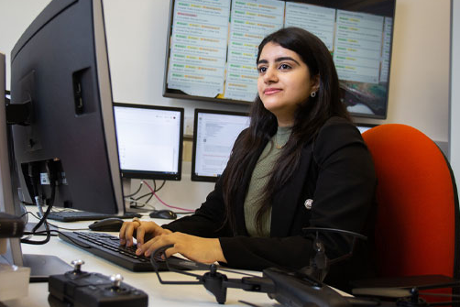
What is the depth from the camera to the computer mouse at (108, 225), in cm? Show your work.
Opposite edges: (89, 225), (122, 224)
Physical span across the view ≈ 9.2 cm
Span in pixels = √((122 − 89)² + (225 − 224)²) = 33 px
Focal length ≈ 470 px
Depth = focal length × physical span / span in pixels = 470 × 9.2 / 33 = 131.0 cm
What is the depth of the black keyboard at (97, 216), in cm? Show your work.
Opposite edges: (48, 216), (141, 216)
Physical span across the view ≈ 30.9 cm
Span in pixels = 141 − 48 = 93 px
Depth = focal length × physical span / span in pixels = 470 × 30.9 / 93 = 156.2 cm
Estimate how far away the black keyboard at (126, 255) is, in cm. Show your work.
Opposite edges: (61, 231), (180, 269)
Physical span across the view ≈ 24.3 cm
Span in pixels = √((180 − 61)² + (269 − 231)²) = 125 px
Depth = focal length × physical span / span in pixels = 470 × 24.3 / 125 = 91.4 cm
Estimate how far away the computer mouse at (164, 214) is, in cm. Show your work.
Opposite edges: (149, 213), (177, 215)
Physical span across the view ≈ 10.0 cm
Span in pixels = √((177 − 149)² + (215 − 213)²) = 28 px
Depth = focal length × physical span / span in pixels = 470 × 10.0 / 28 = 167.9 cm
